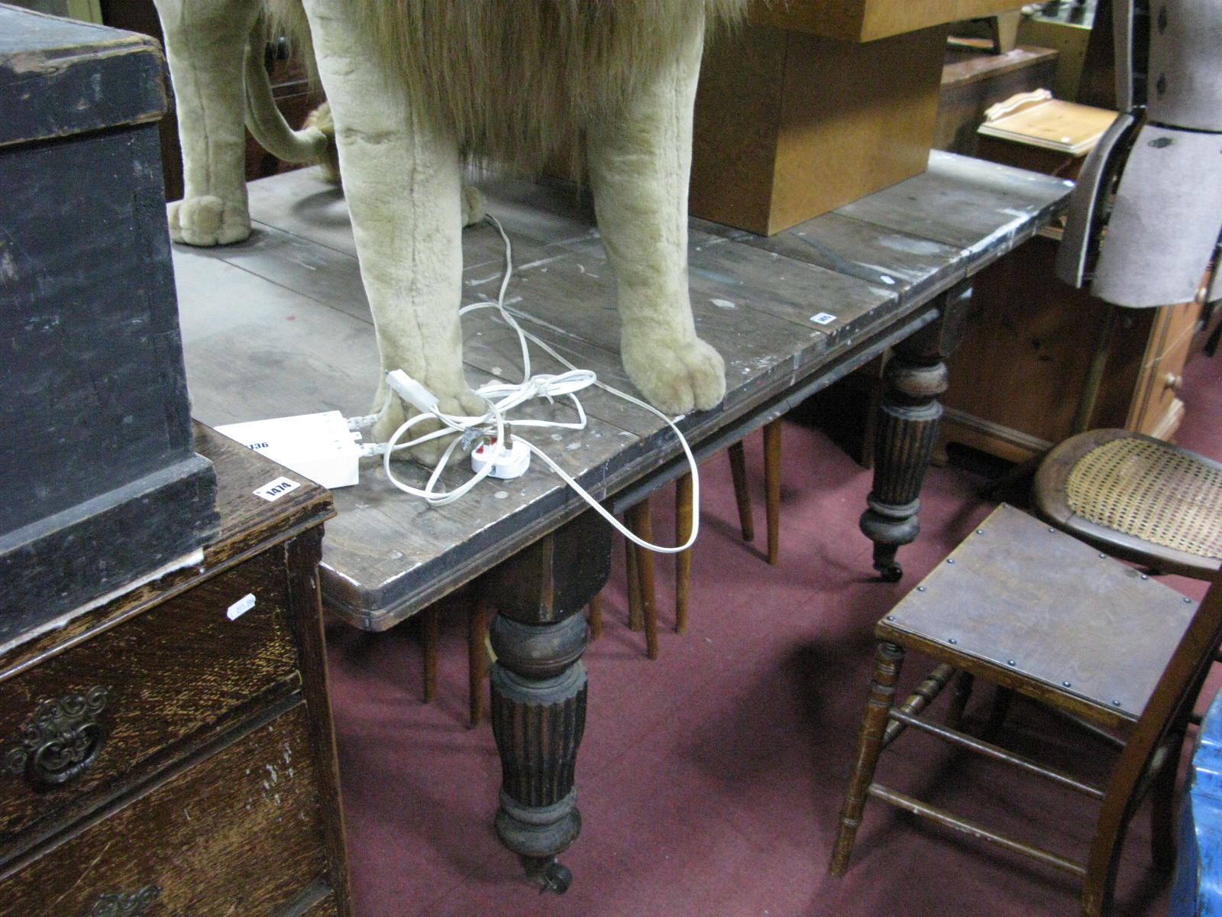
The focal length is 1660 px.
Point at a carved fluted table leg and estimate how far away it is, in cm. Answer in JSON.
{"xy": [543, 688], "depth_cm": 278.4}
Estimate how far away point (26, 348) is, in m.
1.90
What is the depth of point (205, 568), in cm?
211.0
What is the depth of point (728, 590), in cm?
407.0
